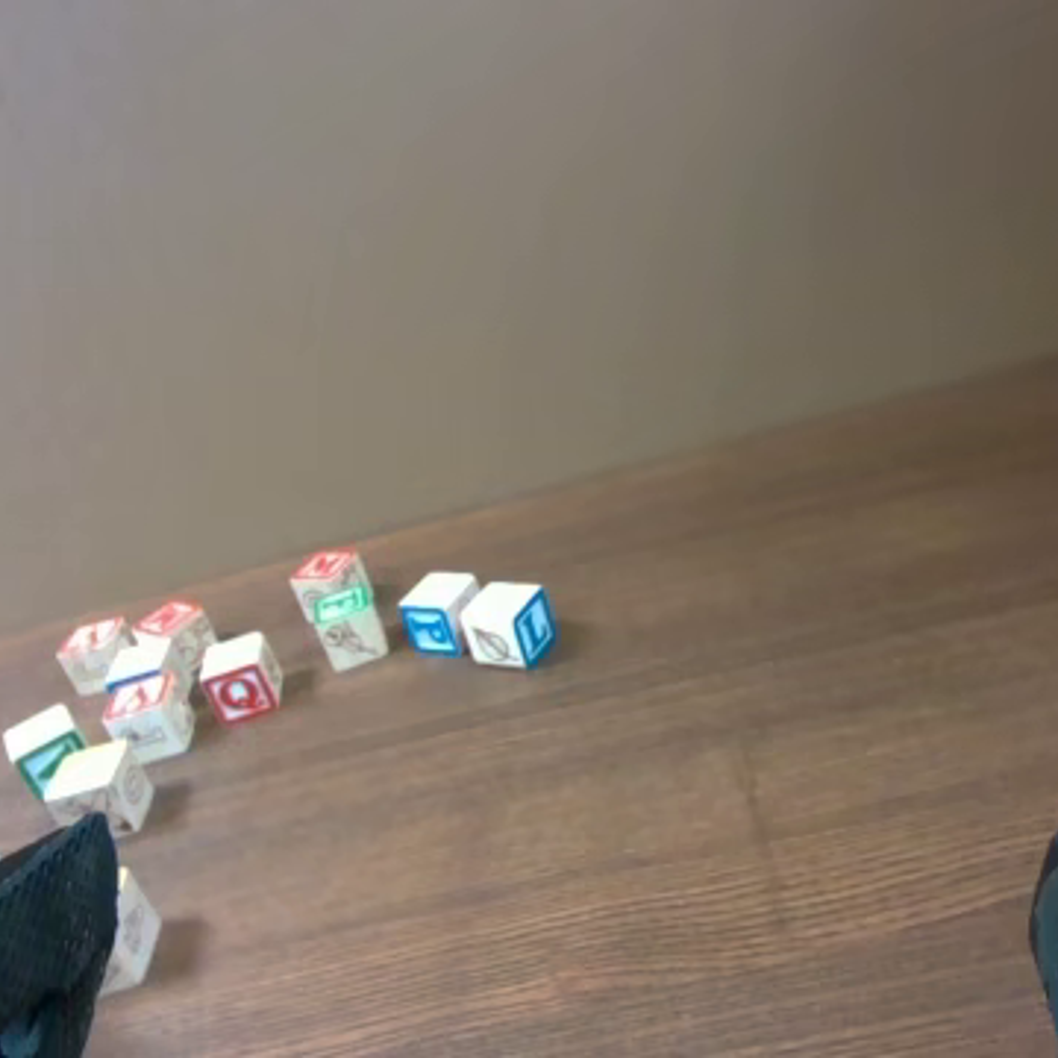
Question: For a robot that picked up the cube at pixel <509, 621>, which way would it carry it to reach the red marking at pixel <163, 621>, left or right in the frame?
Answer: Left.

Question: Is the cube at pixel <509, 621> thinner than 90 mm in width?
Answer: Yes.

